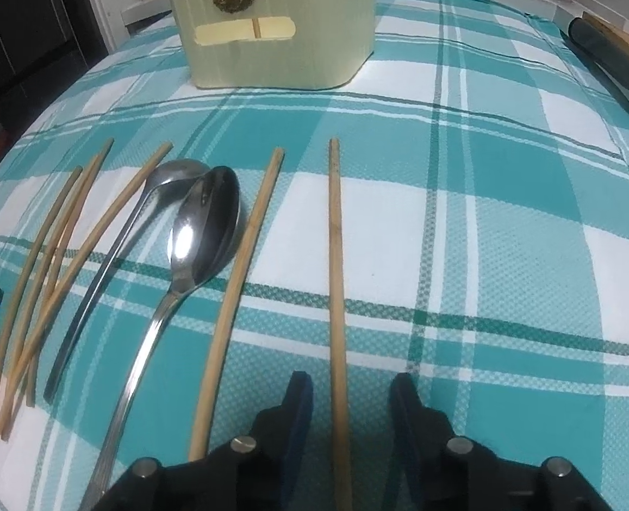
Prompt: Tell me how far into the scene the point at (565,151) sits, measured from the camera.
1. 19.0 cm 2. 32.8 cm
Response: 1. 19.0 cm

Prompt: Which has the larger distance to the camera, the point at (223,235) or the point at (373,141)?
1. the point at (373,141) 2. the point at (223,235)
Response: 1. the point at (373,141)

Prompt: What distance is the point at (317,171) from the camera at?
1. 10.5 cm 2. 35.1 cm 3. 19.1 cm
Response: 3. 19.1 cm

